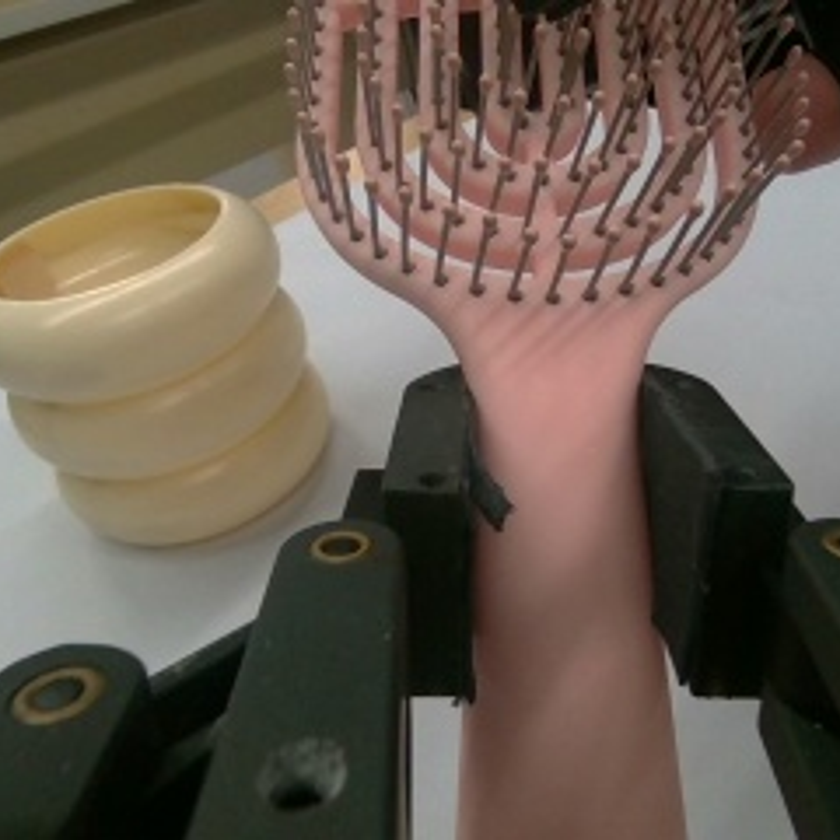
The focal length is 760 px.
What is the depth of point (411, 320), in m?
0.369
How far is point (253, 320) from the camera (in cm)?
24.5
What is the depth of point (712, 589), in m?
0.078
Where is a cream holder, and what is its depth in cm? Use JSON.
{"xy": [127, 316], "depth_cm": 21.5}
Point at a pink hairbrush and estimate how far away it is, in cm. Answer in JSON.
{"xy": [551, 215], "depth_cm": 9.3}
